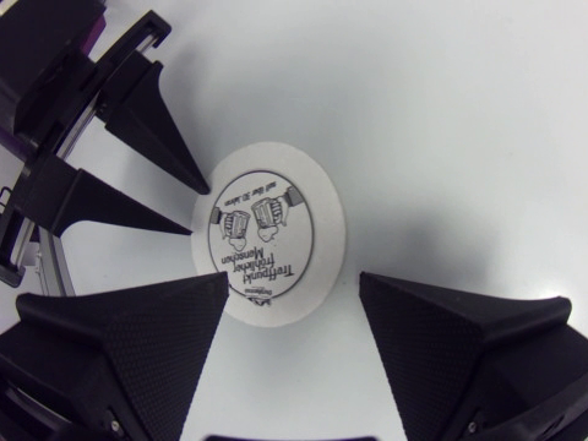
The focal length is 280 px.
Depth estimate for the point at (364, 159), please. (in mm) Tell me briefly.
Around 125 mm.
How far off is the point at (255, 199) from the point at (330, 60)? (in mm) Tell me briefly.
88 mm or so.
Can you tell how far the point at (257, 47) is from the camera? (in mm) Tell me briefly.
Looks like 159 mm.
Tell me the distance between the point at (364, 159) and the point at (257, 47). (in mm) Tell me briefly.
It's about 110 mm.
the depth at the point at (380, 284)? (in mm) Tell me briefly.
It's 99 mm away.
Is the distance from the camera to the point at (526, 151) smaller than the distance from the camera to the point at (203, 59)?
Yes
Give me the depth of the point at (255, 199). (in mm) Tell me briefly.
It's roughly 152 mm from the lens.
Let me check the distance from the point at (526, 151) to the point at (203, 59). (in mm) Tell me briefly.
They're about 221 mm apart.
